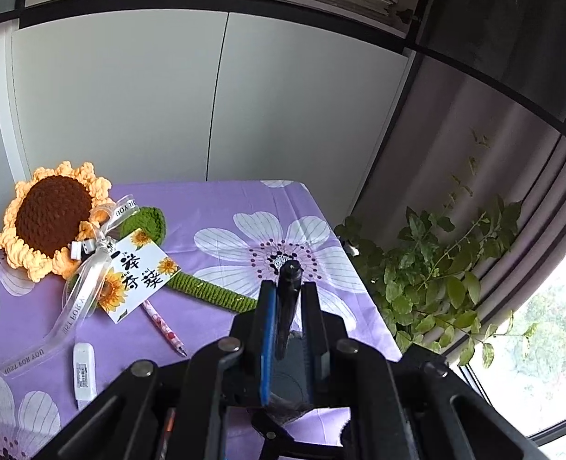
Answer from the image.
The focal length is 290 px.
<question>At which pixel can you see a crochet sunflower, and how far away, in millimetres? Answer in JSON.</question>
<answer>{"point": [53, 219], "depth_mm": 281}</answer>
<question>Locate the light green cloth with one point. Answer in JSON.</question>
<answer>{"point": null}</answer>
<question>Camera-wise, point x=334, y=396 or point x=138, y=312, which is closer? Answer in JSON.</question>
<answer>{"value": "point x=334, y=396"}</answer>
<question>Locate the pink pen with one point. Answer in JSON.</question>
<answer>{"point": [164, 328]}</answer>
